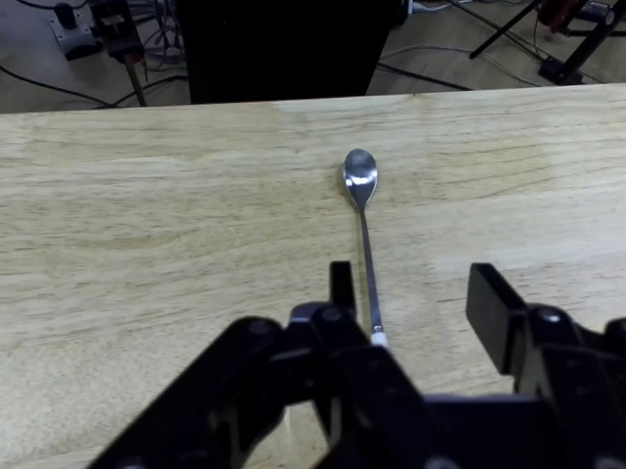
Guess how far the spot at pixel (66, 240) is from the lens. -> Around 25.8 cm.
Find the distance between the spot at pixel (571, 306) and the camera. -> Roughly 29.0 cm.
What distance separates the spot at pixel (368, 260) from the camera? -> 27.7 cm or so.
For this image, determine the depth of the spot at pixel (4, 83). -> Close to 116.3 cm.
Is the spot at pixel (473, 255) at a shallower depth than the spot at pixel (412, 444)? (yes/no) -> No.
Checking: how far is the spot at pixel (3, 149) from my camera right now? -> Somewhere near 27.3 cm.
